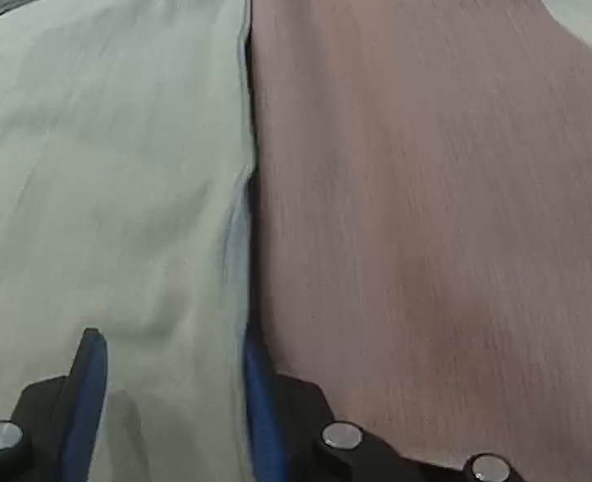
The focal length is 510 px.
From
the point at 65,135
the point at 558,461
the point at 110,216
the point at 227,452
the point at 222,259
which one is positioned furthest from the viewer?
the point at 65,135

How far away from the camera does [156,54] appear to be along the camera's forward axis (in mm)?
188

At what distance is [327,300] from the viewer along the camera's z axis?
0.398 ft

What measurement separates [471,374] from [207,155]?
9.9cm

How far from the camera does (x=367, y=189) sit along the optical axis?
13.1 centimetres

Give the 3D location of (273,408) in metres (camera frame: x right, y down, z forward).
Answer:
(-0.003, 0.031, 0.092)

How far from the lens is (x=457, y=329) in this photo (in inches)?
4.24

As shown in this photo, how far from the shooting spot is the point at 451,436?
9.8cm

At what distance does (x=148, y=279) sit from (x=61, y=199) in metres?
0.057

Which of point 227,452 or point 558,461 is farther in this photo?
point 227,452

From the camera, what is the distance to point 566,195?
111 mm

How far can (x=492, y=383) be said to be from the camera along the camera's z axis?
9.9cm

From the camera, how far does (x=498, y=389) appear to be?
0.098m

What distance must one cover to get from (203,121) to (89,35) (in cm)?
10.4

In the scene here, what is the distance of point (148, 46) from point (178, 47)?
0.017 m

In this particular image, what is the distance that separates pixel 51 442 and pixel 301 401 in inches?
1.84

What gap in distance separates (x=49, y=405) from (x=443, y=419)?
0.260 ft

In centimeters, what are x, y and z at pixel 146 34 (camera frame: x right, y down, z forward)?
(-6.1, -8.8, 19.6)

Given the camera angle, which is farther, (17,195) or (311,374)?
(17,195)

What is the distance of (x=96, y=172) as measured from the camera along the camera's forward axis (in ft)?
0.551

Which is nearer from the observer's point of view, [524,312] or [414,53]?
[524,312]

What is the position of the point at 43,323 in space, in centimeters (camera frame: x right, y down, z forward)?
(-7.7, 2.7, 14.1)

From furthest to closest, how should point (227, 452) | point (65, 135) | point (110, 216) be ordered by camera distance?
point (65, 135) → point (110, 216) → point (227, 452)
